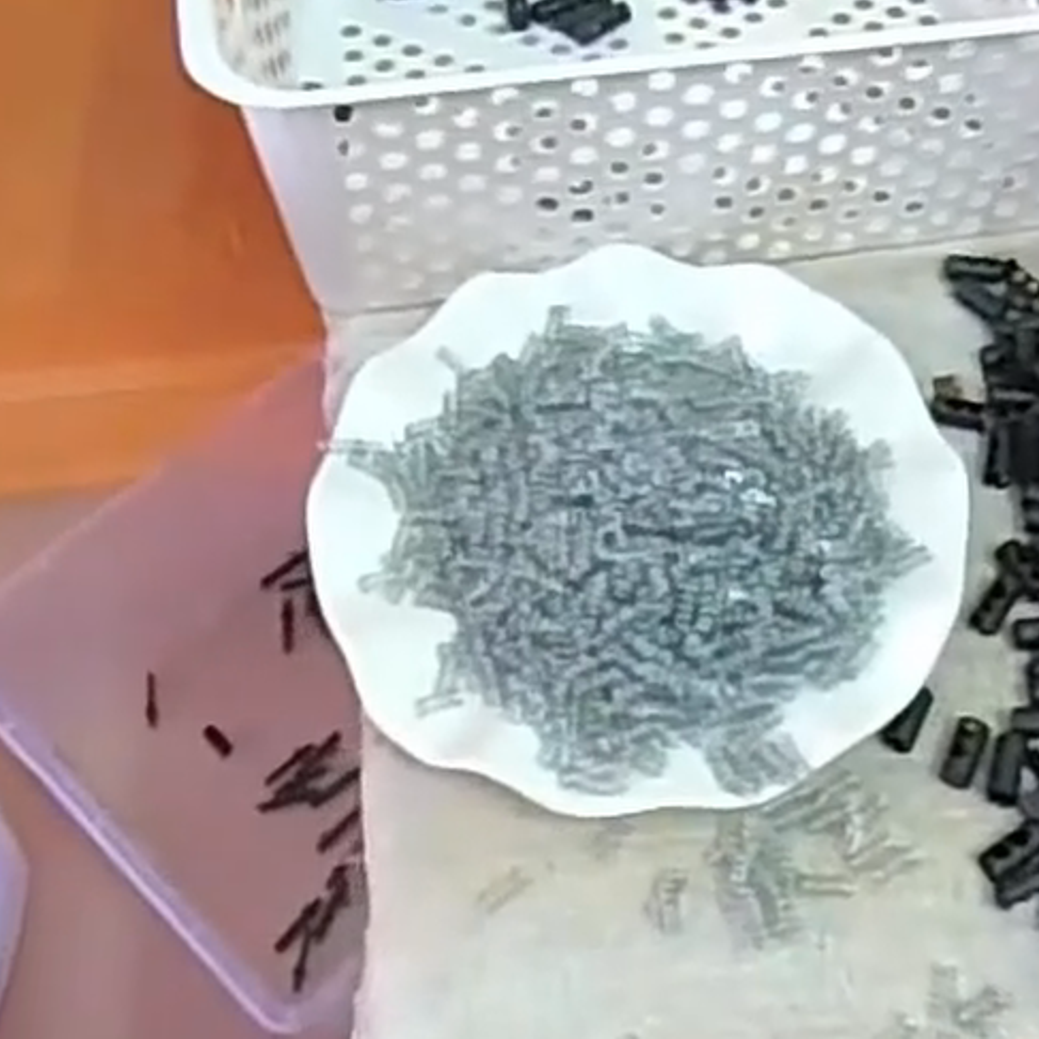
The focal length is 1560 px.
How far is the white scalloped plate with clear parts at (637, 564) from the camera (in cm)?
45.1
